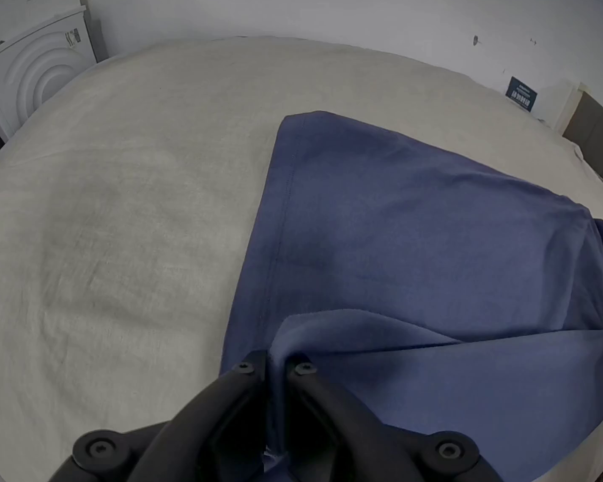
Input: What's the range from the camera to the surface at 154,92 in cm?
Output: 28.9 centimeters
Input: Kindly provide the distance between the surface at 318,308 and the surface at 302,368. I need it in cm.
Output: 4.5 centimeters
Input: Q: distance between the surface at 343,94 and the surface at 154,92 in cm?
Output: 29.5 centimeters
Input: Identify the one closer to the camera: the surface at 318,308 or the surface at 343,94.
Output: the surface at 318,308
